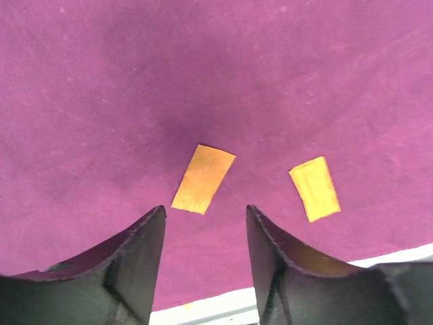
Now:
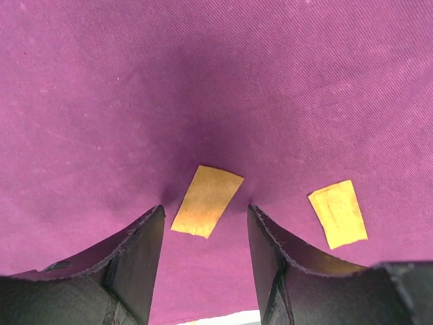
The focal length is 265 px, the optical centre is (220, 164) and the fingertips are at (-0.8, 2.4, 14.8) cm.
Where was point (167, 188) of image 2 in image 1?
[169, 167]
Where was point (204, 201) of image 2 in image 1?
[201, 178]
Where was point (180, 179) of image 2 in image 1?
[181, 158]
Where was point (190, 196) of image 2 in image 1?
[189, 174]
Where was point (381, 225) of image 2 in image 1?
[350, 197]
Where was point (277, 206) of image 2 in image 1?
[263, 181]
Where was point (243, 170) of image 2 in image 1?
[234, 149]
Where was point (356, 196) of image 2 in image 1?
[328, 171]
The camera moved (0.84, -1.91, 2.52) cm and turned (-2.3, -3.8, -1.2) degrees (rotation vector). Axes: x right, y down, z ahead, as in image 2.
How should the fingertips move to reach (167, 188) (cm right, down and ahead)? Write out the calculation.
Same point in image 1: (169, 167)
Lens distortion: small
Without the rotation = (169, 167) rotated by (2.3, 3.8, 1.2) degrees = (187, 156)
Shift in y = 156 - 188 = -32 px
Pixels from centre = 156 - 164 = -8 px
Depth = (focal length * move down - pixels from centre * move ahead) / shift = (265 * (-1.91) - (-8) * 2.52) / (-32) = (-506.15 - (-20.16)) / (-32) = -485.99 / (-32) = 15.2 cm
Right of the camera = (x - centre x) * depth / focal length = (167 - 220) * 15.2 / 265 = -3.0 cm
Down from the camera = (y - centre y) * depth / focal length = (188 - 164) * 15.2 / 265 = 1.4 cm
From the fingertips = (right, down, depth) - fingertips = (-3.0, 1.4, 15.2) - (-0.8, 2.4, 14.8) = (-2.2, -1.0, 0.4) cm
Between the fingers? maybe
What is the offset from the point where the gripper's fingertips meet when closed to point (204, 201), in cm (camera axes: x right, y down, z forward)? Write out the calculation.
Same point in image 1: (201, 178)
Lens distortion: small
Without the rotation = (201, 178) rotated by (2.3, 3.8, 1.2) degrees = (218, 167)
Shift in y = 167 - 201 = -34 px
Pixels from centre = 167 - 164 = 3 px
Depth = (focal length * move down - pixels from centre * move ahead) / shift = (265 * (-1.91) - 3 * 2.52) / (-34) = (-506.15 - 7.56) / (-34) = -513.71 / (-34) = 15.1 cm
Right of the camera = (x - centre x) * depth / focal length = (204 - 220) * 15.1 / 265 = -0.9 cm
Down from the camera = (y - centre y) * depth / focal length = (201 - 164) * 15.1 / 265 = 2.1 cm
From the fingertips = (right, down, depth) - fingertips = (-0.9, 2.1, 15.1) - (-0.8, 2.4, 14.8) = (-0.1, -0.3, 0.3) cm
Between the fingers? yes
